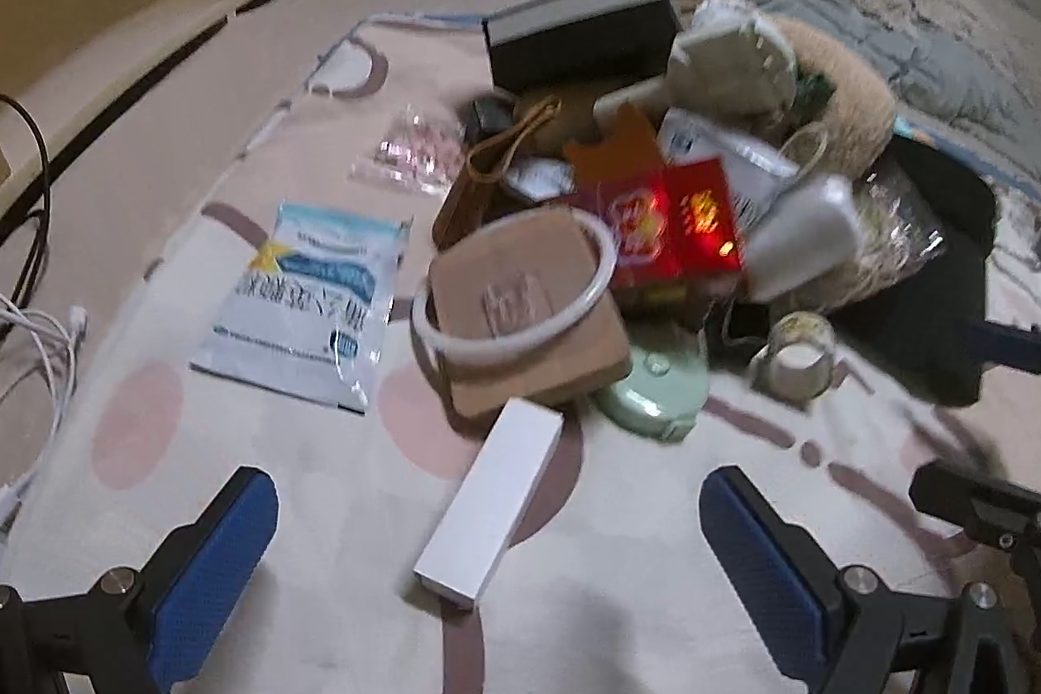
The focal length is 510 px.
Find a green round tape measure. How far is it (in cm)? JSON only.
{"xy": [655, 394], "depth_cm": 17.9}
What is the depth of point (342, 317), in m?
0.188
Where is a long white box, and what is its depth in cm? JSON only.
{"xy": [489, 509], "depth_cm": 13.4}
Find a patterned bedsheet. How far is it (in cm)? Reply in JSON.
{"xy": [291, 629], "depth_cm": 11.7}
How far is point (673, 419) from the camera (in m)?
0.173
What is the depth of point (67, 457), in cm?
12.6
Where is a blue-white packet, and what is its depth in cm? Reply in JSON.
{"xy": [312, 299], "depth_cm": 18.7}
